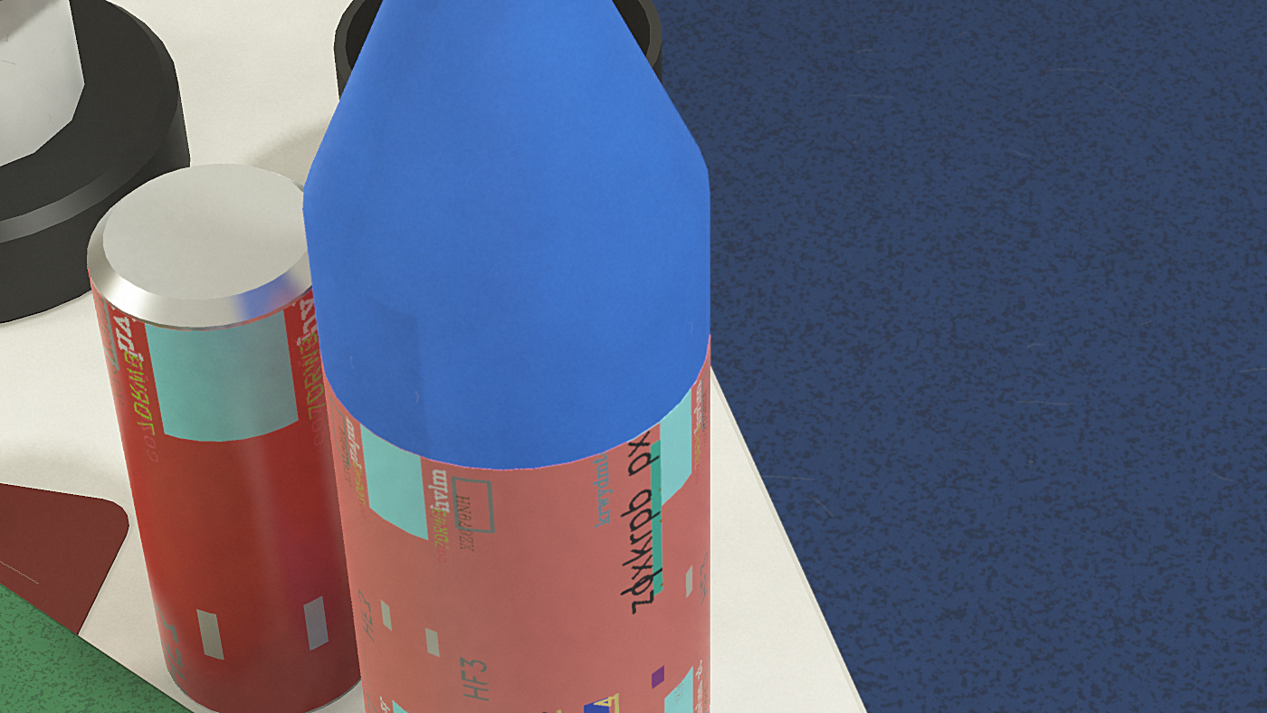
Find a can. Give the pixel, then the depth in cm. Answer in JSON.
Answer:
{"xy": [227, 436], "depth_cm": 60.8}

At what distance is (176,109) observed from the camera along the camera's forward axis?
803 millimetres

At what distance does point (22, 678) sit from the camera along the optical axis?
635 millimetres

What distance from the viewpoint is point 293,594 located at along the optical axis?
2.118ft

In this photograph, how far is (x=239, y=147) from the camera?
33.07 inches

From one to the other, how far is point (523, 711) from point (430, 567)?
0.042 m

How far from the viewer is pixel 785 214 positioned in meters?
2.185

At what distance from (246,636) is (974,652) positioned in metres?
1.249

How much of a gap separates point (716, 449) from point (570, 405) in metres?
0.228

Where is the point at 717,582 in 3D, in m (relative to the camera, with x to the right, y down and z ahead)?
(0.021, 0.056, 0.708)

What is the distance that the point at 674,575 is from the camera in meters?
0.568

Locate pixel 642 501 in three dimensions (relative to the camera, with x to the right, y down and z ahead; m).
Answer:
(0.002, 0.028, 0.544)

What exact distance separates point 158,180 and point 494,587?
0.132 m

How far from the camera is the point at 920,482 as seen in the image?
1969mm

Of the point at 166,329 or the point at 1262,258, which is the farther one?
the point at 1262,258

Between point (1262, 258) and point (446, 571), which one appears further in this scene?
point (1262, 258)

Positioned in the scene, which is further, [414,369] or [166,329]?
[166,329]

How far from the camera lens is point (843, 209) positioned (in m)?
2.189
